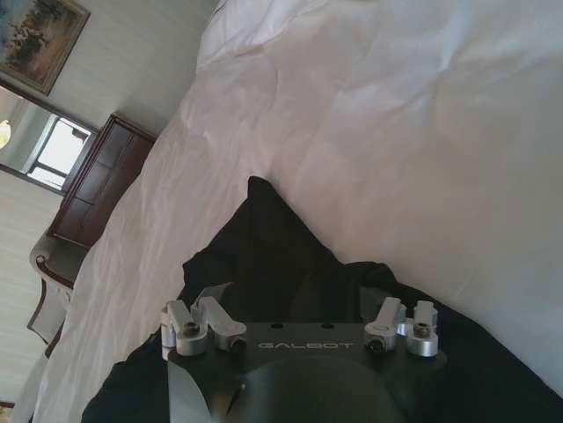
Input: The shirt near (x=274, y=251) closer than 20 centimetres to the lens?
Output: No
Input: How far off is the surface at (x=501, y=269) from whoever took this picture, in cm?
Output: Its depth is about 16.6 centimetres.
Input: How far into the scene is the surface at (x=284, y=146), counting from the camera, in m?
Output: Somewhere near 0.397 metres.
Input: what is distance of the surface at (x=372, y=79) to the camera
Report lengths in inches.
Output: I'd estimate 12.6 inches.
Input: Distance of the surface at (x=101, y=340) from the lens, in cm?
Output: That's 66.2 centimetres.
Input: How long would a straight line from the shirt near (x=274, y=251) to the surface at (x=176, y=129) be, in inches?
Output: Best guess: 38.5 inches.
